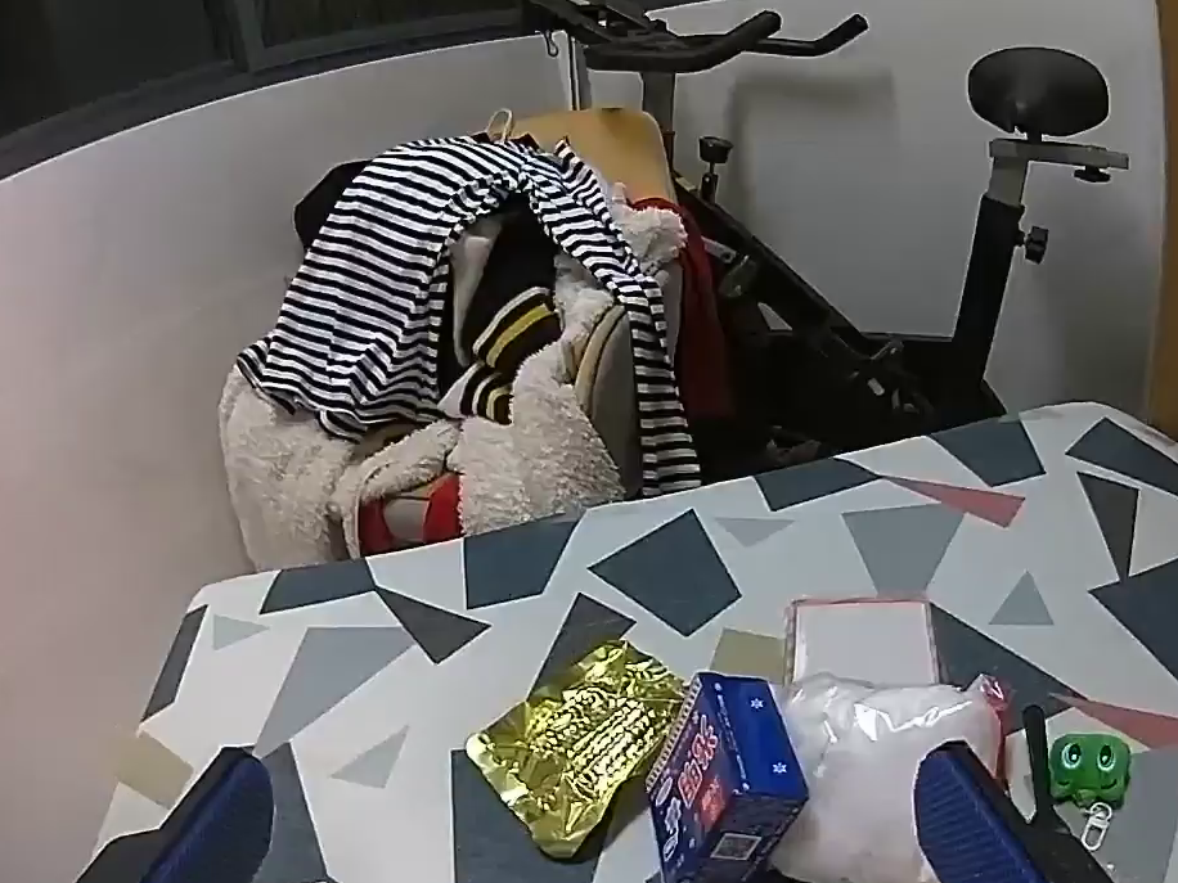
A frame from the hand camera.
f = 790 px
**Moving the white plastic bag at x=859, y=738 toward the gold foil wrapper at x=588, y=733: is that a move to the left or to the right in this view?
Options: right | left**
left

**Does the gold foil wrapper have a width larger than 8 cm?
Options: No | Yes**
Yes

